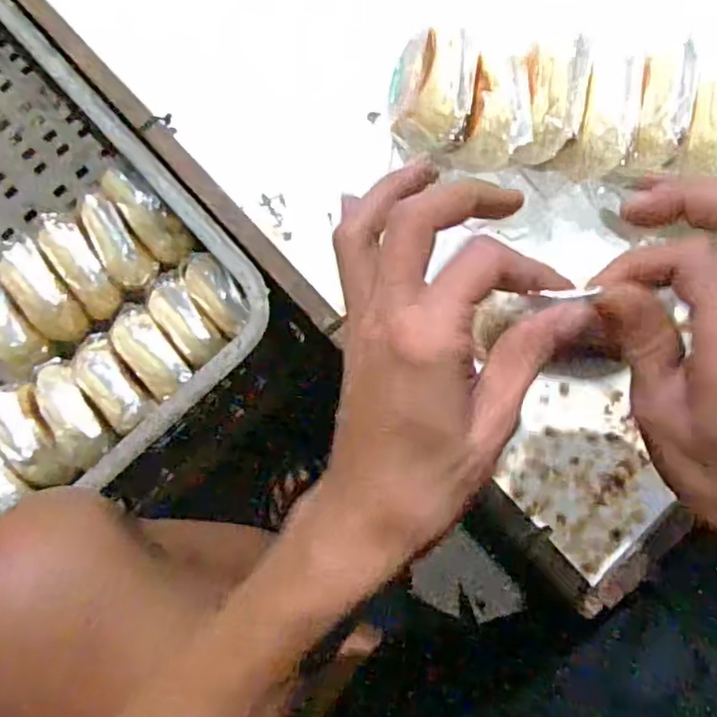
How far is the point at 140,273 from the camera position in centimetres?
54.2

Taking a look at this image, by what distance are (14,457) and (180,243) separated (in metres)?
0.209

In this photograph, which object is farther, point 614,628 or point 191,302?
point 191,302

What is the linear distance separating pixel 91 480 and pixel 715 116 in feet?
1.591

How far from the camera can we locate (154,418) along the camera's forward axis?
0.467 meters

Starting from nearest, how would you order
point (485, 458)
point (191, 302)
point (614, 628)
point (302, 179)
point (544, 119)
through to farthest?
point (485, 458), point (544, 119), point (614, 628), point (302, 179), point (191, 302)

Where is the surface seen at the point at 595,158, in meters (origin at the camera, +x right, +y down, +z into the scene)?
(0.156, -0.132, 0.381)

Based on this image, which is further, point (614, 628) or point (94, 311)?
point (94, 311)

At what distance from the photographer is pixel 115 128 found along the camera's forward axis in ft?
1.570

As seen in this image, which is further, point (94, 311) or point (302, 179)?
point (94, 311)

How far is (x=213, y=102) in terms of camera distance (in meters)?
0.483

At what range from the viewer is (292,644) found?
24.1 centimetres

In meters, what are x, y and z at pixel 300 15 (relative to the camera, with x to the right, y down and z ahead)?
(-0.047, -0.282, 0.487)

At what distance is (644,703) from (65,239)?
0.545m

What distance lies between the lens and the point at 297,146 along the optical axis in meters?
0.476

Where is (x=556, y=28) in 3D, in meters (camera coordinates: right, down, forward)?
(0.128, -0.213, 0.368)

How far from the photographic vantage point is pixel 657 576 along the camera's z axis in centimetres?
41.5

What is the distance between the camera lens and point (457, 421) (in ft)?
0.712

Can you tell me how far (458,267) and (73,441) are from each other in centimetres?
40.6

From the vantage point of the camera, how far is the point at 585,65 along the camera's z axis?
1.189 ft

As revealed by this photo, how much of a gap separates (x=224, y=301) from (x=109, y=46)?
21.8cm

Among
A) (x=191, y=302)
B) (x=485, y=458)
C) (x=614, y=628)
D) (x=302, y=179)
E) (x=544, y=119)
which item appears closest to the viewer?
(x=485, y=458)

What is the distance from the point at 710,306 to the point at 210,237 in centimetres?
35.6
